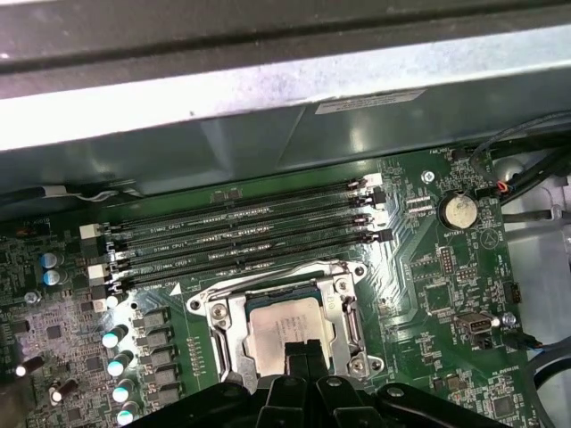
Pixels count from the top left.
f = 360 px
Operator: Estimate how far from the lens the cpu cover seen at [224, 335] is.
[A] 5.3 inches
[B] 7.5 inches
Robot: B
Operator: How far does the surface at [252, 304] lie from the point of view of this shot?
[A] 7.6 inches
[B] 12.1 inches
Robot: A
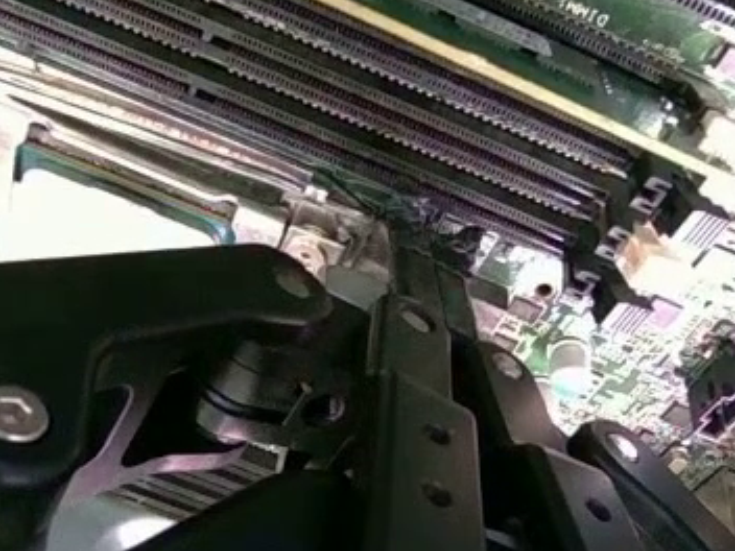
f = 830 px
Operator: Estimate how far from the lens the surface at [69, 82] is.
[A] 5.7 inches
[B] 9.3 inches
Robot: A
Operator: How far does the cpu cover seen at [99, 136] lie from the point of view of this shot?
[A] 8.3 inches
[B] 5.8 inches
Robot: B
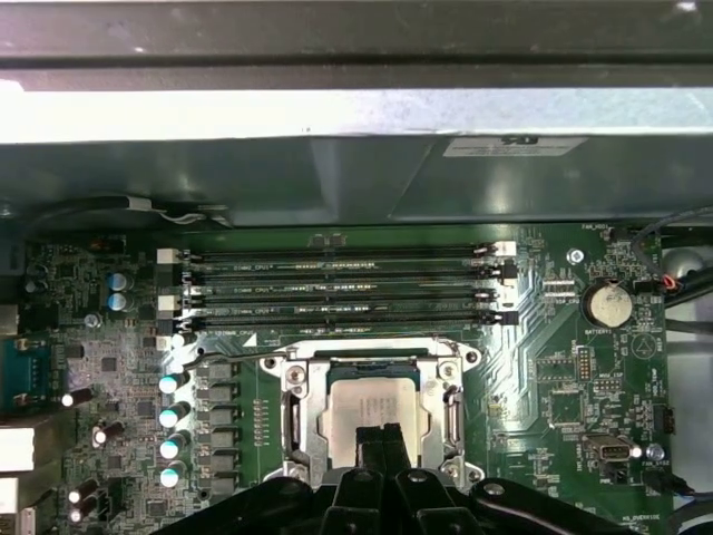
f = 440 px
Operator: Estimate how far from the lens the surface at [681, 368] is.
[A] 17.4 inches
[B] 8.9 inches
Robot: B
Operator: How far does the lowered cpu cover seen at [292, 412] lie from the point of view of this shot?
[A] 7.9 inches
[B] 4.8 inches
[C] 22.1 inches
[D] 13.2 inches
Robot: A
